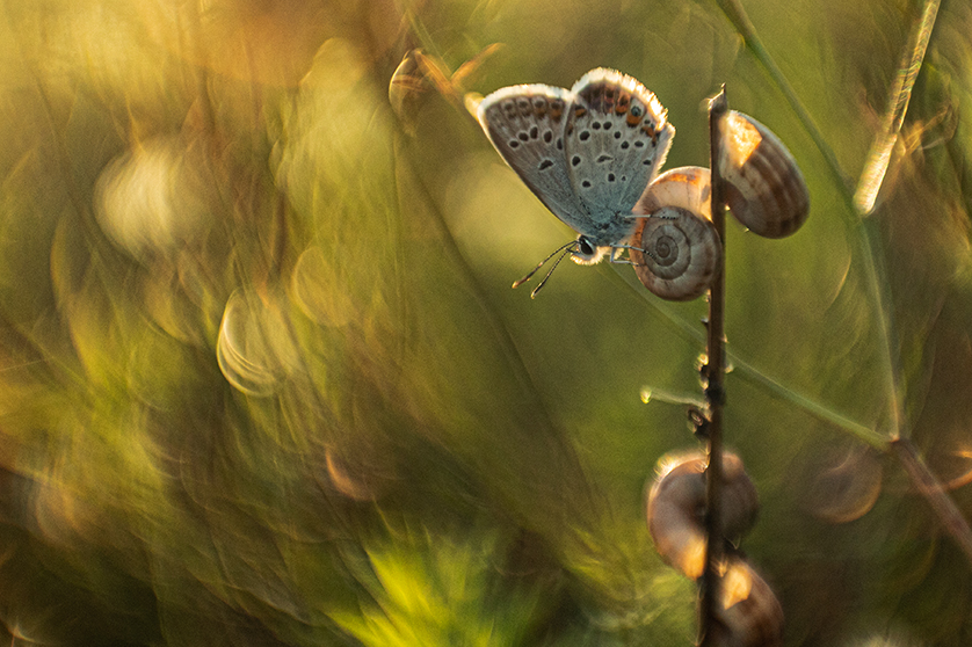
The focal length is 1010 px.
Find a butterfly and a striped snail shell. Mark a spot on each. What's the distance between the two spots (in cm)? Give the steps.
Butterfly: at (581, 153), depth ~ 9.7 cm
Striped snail shell: at (761, 177), depth ~ 7.3 cm
Offset in the image plane ~ 1.4 cm
Depth offset = 9.7 - 7.3 = 2.4 cm
Total distance = sqrt(offset in the image plane**2 + depth offset**2) = sqrt(1.4**2 + 2.4**2) = 2.8 cm
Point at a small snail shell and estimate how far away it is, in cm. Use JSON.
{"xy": [691, 507], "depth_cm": 7.6}
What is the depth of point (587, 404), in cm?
13.3
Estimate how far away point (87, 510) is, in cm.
12.7
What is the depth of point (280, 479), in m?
0.116
